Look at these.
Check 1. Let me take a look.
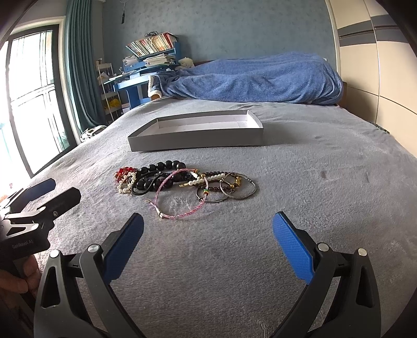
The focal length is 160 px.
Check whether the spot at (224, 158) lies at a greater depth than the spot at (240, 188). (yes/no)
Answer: Yes
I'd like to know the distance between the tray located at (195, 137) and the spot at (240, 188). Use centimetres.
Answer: 15.3cm
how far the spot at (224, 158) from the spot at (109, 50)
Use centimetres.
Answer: 264.0cm
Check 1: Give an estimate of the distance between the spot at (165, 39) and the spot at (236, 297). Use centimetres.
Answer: 207.1cm
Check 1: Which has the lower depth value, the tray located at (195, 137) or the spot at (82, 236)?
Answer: The spot at (82, 236)
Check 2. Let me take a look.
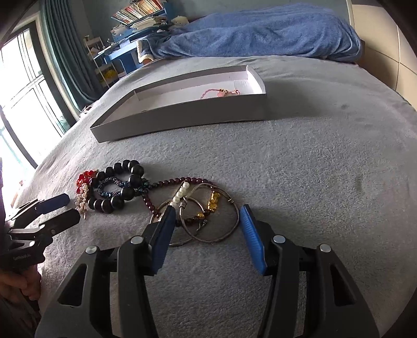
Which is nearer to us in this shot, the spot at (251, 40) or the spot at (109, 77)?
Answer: The spot at (251, 40)
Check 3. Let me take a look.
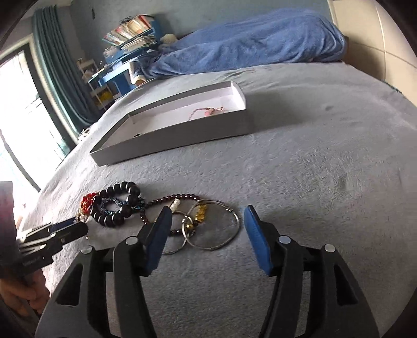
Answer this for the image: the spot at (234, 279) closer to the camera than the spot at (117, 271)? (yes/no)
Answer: No
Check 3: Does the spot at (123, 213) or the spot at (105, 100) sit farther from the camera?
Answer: The spot at (105, 100)
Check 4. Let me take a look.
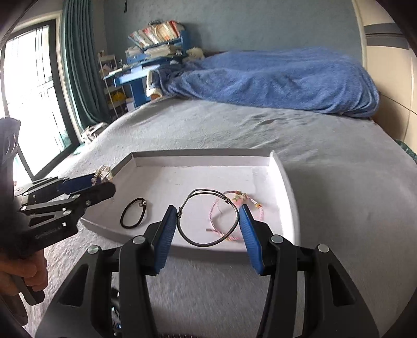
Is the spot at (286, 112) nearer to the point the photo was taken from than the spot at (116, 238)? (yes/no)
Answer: No
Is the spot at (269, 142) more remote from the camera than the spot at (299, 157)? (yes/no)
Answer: Yes
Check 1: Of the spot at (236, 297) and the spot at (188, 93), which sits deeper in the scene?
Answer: The spot at (188, 93)
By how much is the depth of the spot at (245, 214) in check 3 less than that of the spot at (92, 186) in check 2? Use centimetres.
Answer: 5.4cm
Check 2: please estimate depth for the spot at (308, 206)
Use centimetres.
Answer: 10.6cm
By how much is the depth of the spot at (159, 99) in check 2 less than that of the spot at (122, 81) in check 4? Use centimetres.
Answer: 99.7cm
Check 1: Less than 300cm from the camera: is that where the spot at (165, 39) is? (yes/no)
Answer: Yes
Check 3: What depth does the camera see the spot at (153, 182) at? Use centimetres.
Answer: 19.7cm
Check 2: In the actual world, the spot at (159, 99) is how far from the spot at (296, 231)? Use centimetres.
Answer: 36.0cm
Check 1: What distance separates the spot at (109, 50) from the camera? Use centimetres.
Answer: 154.1cm
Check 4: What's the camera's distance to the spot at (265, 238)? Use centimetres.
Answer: 7.9cm
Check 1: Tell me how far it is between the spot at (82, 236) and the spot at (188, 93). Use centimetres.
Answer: 109.3cm
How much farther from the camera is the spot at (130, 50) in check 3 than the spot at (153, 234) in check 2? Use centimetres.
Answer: 87.8cm
